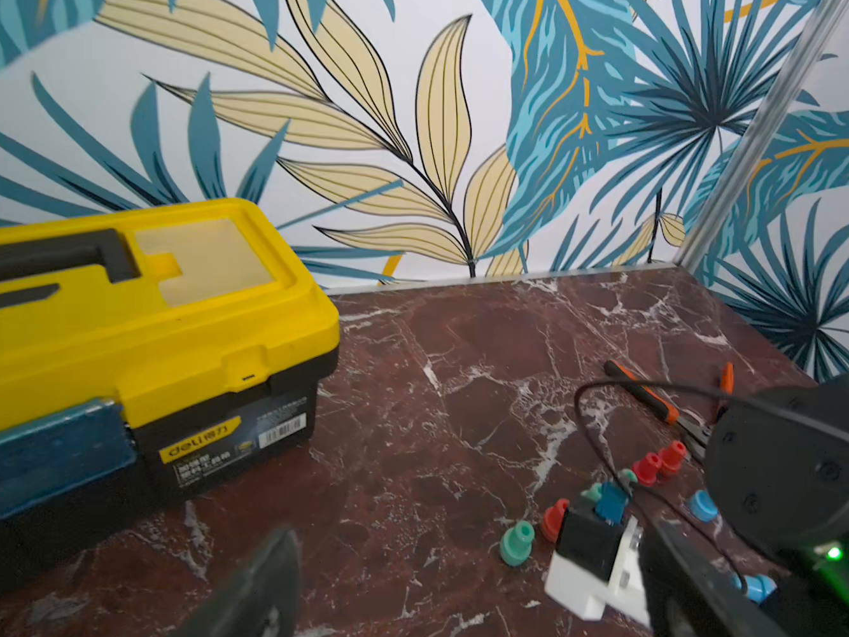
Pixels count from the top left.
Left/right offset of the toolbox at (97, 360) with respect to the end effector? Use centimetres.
That's 21.1 centimetres to the left.
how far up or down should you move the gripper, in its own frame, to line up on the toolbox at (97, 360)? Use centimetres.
The TCP, moving up or down in the gripper's own frame to center on the toolbox at (97, 360), needs to go 5.0 centimetres down.
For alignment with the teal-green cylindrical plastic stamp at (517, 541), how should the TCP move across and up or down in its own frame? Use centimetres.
It's 3.9 centimetres to the right and 25.6 centimetres down.
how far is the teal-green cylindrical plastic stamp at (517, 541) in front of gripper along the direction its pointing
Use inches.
Around 7.0 inches to go.
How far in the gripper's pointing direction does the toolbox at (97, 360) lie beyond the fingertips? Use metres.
Close to 0.137 metres.
